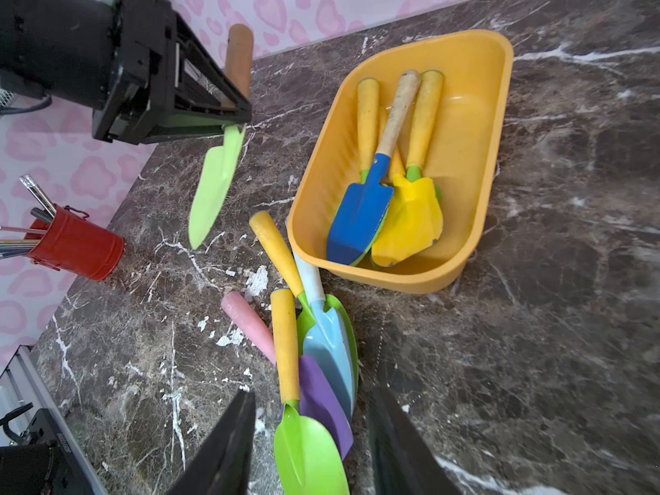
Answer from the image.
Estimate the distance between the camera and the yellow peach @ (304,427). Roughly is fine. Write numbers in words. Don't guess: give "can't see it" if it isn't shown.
can't see it
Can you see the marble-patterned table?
Yes.
